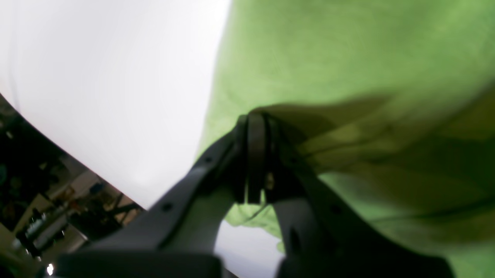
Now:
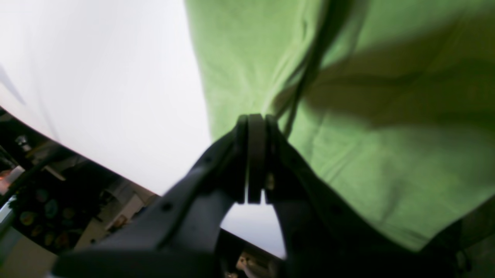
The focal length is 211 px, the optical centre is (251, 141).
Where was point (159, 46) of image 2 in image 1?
[194, 83]
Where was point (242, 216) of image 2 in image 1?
[222, 244]
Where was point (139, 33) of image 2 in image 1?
[169, 60]
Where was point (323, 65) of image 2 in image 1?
moved
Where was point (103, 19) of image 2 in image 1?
[121, 26]
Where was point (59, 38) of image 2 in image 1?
[42, 19]
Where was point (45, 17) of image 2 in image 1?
out of view
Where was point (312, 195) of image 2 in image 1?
on the gripper
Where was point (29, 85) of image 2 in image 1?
out of view
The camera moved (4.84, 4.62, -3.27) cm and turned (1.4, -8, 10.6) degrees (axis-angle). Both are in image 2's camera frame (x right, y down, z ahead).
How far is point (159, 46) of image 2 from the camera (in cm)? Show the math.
Same point in image 1: (194, 83)
Lens distortion: small
With the camera's turn undone = (194, 83) rotated by (-1.4, 8, -10.6) degrees = (216, 99)
Disparity in x = 216 - 159 = 57 px
Pixels from centre = 216 - 251 = -35 px
Depth = (focal length * move right - pixels from centre * move ahead) / disparity = (211 * 4.84 - (-35) * (-3.27)) / 57 = (1021.24 - 114.45) / 57 = 906.79 / 57 = 15.9 cm
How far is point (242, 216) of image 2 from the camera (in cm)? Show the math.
Same point in image 1: (222, 244)
Lens distortion: small
With the camera's turn undone = (222, 244) rotated by (-1.4, 8, -10.6) degrees = (271, 251)
Disparity in y = 251 - 216 = 35 px
Pixels from centre = 251 - 141 = 110 px
Depth = (focal length * move down - pixels from centre * move ahead) / disparity = (211 * 4.62 - 110 * (-3.27)) / 35 = (974.82 - (-359.7)) / 35 = 1334.52 / 35 = 38.1 cm
